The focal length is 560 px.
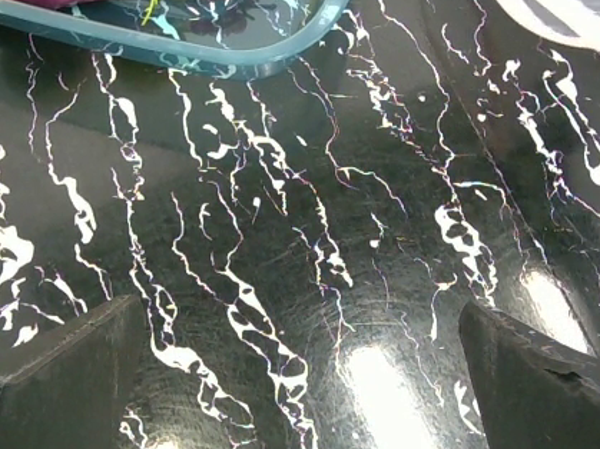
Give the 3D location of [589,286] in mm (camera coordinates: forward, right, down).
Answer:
(401, 211, 45)

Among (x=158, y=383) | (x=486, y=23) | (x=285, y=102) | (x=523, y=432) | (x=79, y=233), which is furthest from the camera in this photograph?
(x=486, y=23)

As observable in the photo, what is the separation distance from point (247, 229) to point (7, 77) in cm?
21.9

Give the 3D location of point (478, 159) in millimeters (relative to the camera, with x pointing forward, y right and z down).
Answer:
(427, 137, -50)

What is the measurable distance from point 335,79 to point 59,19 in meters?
0.200

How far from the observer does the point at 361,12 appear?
462mm

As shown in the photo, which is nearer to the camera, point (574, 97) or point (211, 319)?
point (211, 319)

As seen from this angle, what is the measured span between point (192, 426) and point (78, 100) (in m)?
0.254

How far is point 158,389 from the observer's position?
0.366m

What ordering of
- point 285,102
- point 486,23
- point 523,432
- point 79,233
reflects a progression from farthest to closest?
point 486,23, point 285,102, point 79,233, point 523,432

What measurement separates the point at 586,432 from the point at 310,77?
389 millimetres

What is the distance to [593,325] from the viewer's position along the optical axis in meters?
0.392

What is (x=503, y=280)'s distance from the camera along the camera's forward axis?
0.399 m

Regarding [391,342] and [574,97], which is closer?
[391,342]

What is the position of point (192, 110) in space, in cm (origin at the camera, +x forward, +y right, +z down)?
(42.7, -8.1, -8.6)

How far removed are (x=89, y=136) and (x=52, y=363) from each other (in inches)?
13.79

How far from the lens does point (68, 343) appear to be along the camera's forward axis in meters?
0.105

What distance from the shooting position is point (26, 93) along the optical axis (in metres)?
0.425

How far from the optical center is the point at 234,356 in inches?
14.76

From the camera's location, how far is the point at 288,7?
459 millimetres

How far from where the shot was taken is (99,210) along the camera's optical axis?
40.1cm

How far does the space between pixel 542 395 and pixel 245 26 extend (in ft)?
1.347

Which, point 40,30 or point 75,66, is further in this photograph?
point 75,66
